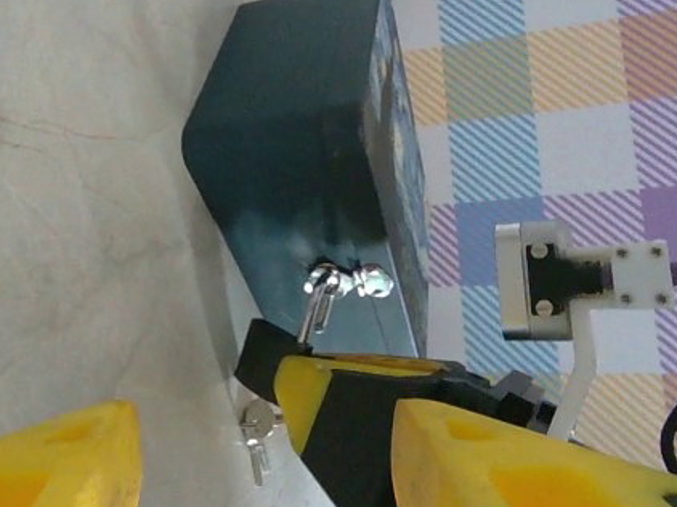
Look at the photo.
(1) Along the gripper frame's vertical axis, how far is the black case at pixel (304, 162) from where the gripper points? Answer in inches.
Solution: down by 0.8
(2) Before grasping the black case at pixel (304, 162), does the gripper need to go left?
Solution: nope
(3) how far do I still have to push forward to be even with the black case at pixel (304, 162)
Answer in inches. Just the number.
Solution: 6.1
